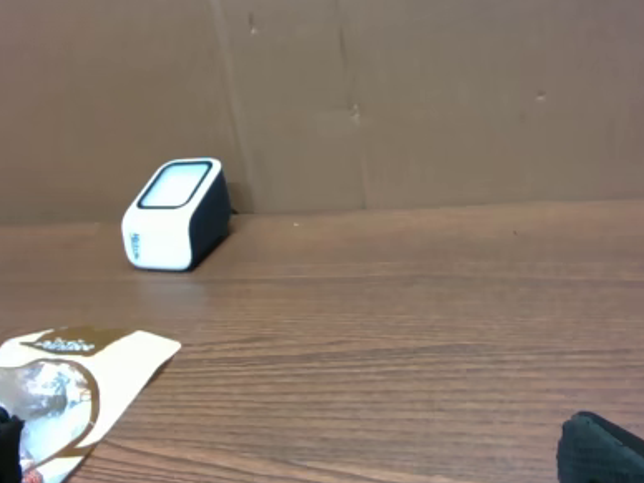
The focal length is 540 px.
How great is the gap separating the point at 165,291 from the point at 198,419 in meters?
0.20

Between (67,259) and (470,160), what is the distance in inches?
19.59

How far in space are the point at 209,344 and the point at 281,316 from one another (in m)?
0.07

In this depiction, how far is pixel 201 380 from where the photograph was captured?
407mm

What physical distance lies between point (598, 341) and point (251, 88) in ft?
1.46

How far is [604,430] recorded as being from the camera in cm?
8.5

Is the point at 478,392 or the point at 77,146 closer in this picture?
the point at 478,392

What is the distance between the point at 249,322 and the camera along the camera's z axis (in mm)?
470

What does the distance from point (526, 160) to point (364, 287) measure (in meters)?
0.24

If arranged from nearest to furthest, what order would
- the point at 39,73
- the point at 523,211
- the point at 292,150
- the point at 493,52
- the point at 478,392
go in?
the point at 478,392 → the point at 493,52 → the point at 523,211 → the point at 292,150 → the point at 39,73

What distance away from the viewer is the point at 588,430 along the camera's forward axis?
8.8cm

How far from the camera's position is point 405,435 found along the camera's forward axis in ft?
1.09

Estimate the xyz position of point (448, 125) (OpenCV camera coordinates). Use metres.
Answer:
(0.136, -0.125, 0.585)

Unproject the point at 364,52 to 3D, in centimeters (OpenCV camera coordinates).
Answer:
(4.4, -20.1, 57.2)

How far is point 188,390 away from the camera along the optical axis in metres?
0.40

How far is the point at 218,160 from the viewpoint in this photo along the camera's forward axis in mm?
682

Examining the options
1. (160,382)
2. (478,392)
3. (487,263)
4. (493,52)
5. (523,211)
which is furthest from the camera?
(523,211)

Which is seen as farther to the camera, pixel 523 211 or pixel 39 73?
pixel 39 73

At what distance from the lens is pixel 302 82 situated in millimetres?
605

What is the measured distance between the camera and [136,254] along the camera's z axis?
0.59 meters

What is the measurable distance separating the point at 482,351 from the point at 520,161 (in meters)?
0.27

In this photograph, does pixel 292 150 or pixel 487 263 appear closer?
pixel 487 263

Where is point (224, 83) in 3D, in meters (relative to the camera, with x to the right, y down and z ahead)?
(-0.115, -0.186, 0.632)
